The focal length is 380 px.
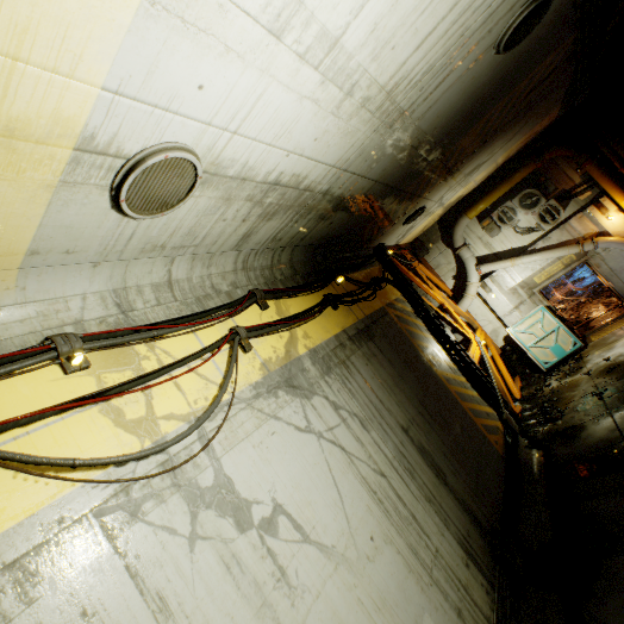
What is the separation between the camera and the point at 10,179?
2.38 m

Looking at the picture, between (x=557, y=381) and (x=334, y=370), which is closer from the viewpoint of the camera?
(x=334, y=370)

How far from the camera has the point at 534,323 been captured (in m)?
14.8

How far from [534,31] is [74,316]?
24.4ft

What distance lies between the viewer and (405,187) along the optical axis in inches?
342

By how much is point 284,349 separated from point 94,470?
3097mm

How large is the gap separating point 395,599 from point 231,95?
537 centimetres

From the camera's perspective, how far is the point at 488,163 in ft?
41.9

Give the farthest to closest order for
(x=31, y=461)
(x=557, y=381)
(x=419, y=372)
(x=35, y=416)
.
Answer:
(x=557, y=381) > (x=419, y=372) > (x=35, y=416) > (x=31, y=461)

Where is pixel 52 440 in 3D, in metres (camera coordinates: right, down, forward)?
(-2.02, 1.00, 2.90)

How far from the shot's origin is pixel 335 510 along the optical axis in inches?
178

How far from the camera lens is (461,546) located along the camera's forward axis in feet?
19.2

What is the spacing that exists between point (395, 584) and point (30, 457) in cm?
409

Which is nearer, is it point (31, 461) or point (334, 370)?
point (31, 461)

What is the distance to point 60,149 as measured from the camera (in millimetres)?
2429

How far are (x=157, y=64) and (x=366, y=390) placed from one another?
5.52m

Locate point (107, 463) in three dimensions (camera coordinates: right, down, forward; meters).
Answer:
(-1.62, 1.20, 2.96)

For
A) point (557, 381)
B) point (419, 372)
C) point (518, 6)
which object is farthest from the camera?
point (557, 381)

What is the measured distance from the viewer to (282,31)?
280cm

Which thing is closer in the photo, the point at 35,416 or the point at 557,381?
the point at 35,416

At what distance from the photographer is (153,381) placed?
3822 millimetres

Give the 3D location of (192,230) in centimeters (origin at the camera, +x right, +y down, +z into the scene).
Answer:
(-140, -95, 435)

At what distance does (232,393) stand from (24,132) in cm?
306
